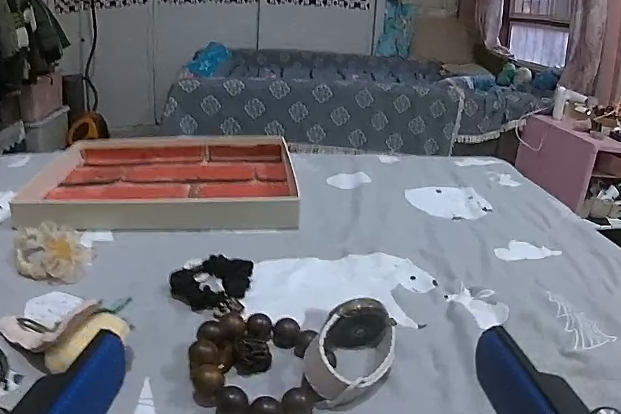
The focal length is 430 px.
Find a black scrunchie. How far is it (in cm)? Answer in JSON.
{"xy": [233, 274], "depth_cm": 34.7}
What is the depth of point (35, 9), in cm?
210.5
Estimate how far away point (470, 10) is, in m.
3.479
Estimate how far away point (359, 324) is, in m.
0.277
